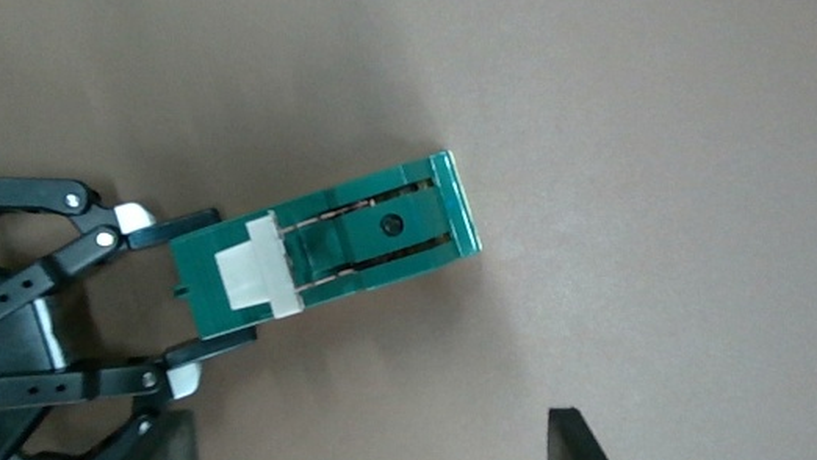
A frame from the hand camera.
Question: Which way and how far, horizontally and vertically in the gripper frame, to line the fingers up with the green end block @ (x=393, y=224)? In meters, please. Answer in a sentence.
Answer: It's 0.006 m right and 0.047 m up.

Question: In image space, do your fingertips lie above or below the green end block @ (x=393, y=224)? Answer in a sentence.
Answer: The fingertips appear below the green end block @ (x=393, y=224) in the picture.

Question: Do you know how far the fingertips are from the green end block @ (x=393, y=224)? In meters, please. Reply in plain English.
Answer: Distance from the fingertips to the green end block: 0.084 m.

